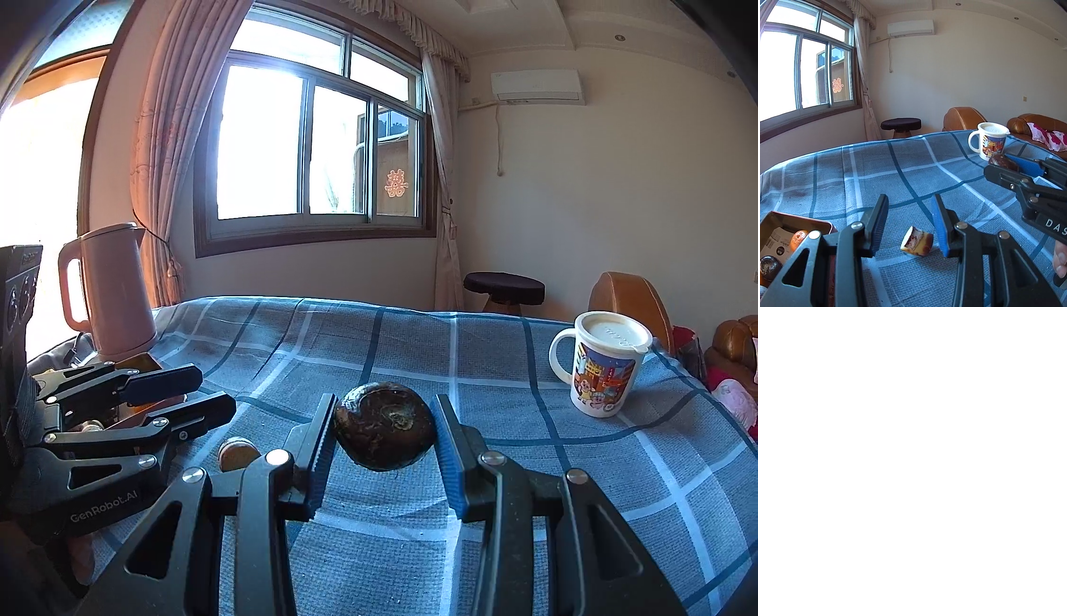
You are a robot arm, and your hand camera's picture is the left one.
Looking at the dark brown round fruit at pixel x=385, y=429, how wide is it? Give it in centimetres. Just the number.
3.7
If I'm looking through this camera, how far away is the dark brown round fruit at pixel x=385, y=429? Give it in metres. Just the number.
0.100
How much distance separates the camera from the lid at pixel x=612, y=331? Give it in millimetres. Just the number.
253
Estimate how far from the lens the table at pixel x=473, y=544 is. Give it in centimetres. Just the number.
13.8
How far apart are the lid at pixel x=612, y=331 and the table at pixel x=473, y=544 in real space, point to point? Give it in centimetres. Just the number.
26.7
